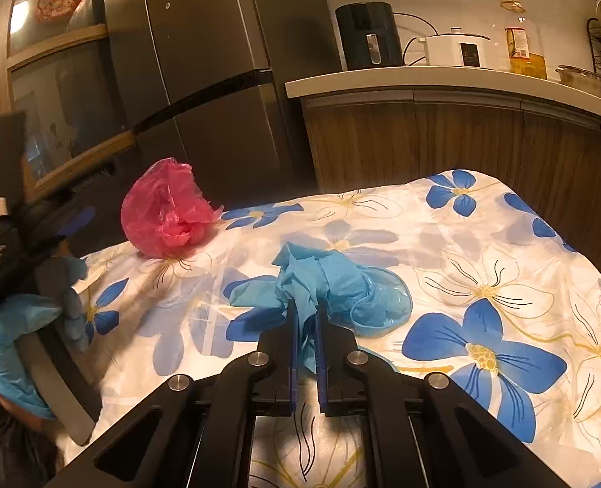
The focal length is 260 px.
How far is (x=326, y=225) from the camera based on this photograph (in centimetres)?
25.1

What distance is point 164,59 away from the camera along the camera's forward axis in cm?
58.2

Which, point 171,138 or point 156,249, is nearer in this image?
point 156,249

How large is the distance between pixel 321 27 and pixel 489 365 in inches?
45.13

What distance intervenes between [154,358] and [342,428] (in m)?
0.123

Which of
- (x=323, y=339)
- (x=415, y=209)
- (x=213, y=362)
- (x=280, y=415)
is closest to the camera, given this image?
(x=280, y=415)

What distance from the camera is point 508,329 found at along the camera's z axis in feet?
0.368

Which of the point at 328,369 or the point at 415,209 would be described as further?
the point at 415,209

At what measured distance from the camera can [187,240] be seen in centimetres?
24.6

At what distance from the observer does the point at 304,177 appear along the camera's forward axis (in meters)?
0.772

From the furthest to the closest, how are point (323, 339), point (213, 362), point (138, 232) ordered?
point (138, 232)
point (213, 362)
point (323, 339)

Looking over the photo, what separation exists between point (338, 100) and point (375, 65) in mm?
285

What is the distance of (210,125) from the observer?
0.674m

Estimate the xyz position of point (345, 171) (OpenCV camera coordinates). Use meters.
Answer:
(0.134, -0.214, 0.741)

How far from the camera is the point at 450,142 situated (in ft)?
1.785

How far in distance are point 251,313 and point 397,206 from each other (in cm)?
19.0

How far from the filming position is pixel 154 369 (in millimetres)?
131

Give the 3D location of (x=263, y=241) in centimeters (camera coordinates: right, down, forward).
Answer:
(-3.4, -0.2, 23.6)

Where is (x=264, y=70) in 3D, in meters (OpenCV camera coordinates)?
(-0.093, -0.444, 0.554)

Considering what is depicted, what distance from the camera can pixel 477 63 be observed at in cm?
51.7

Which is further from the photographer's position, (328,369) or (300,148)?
(300,148)

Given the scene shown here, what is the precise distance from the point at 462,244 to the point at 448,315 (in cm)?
8.9

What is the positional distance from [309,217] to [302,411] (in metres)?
0.199
